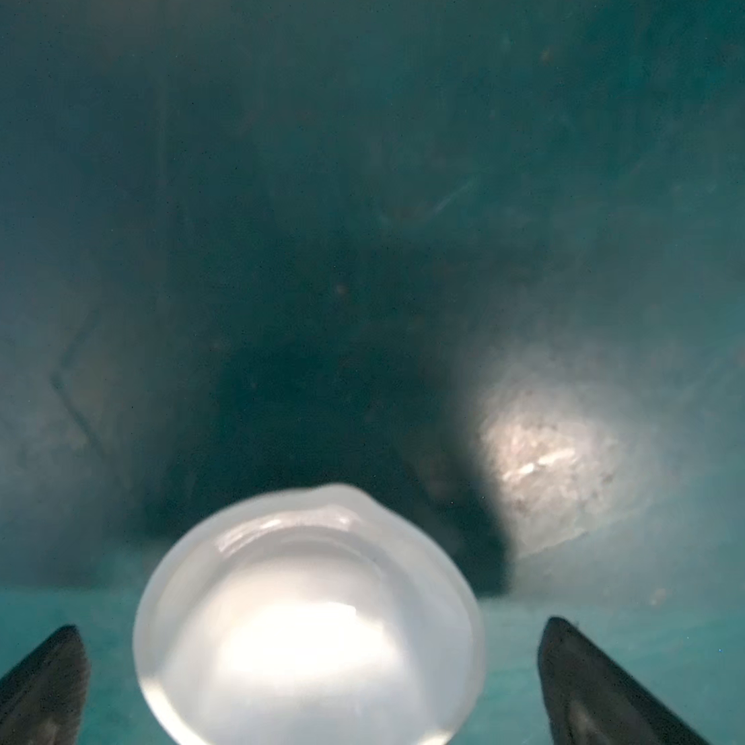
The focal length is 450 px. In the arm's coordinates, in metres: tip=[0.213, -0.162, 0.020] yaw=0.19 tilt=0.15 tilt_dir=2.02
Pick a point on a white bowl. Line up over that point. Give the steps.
White bowl: pixel (310, 625)
Where the gripper would land: (304, 627)
Error right in the image ≈ 0.001 m
Error up in the image ≈ 0.000 m
Image right, in the arm's axes = (cos(yaw), sin(yaw)) = (cos(0.19), sin(0.19)) = (0.982, 0.189)
Image up, in the arm's axes = (-sin(yaw), cos(yaw)) = (-0.189, 0.982)
Move = error right × image right + error up × image up = 0.001 × (0.982, 0.189) + 0.000 × (-0.189, 0.982) = (0.001, 0.000) m
Target = tip + move = (0.213, -0.162) + (0.001, 0.000) = (0.214, -0.162) m
Length of the move = √(0.001² + 0.000²) = 0.001 m
Lined up before moving (within 0.02 m)? 0.001 < 0.02, so yes
